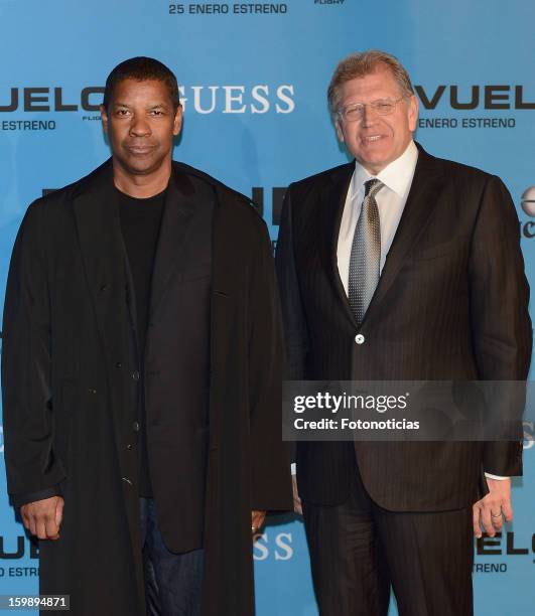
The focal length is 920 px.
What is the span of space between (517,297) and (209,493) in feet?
3.52

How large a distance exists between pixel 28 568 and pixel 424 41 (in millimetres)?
2654

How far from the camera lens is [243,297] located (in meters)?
2.78

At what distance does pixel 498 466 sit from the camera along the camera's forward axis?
109 inches

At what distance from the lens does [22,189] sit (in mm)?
3688

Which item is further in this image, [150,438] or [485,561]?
[485,561]

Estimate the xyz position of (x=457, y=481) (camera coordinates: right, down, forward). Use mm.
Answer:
(567, 518, 2754)

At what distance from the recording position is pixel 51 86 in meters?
3.66

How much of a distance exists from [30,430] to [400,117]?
1437 millimetres

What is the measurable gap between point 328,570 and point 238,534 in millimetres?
311

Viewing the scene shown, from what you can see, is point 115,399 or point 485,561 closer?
point 115,399

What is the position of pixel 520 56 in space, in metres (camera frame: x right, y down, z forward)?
(1.00, -0.99, 3.64)

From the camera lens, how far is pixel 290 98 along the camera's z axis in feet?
12.0

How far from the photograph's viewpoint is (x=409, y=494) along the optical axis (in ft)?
8.94

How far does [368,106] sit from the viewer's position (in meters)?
2.77

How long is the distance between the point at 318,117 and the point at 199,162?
506 mm

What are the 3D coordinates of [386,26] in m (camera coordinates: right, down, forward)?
(0.47, -1.11, 3.64)

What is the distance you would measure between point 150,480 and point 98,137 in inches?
62.6

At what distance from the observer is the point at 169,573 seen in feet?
9.14

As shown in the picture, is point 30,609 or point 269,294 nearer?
point 269,294

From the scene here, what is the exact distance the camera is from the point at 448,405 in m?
2.77
